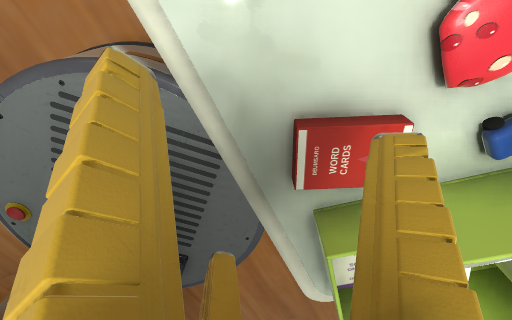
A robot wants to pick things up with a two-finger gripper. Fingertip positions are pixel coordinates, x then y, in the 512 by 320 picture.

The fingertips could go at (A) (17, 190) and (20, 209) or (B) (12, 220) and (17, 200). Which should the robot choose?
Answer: B

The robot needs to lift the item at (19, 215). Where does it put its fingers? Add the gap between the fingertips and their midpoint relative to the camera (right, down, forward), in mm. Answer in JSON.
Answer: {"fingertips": [[10, 221], [25, 201]], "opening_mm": 75, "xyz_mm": [-478, 104, 529]}

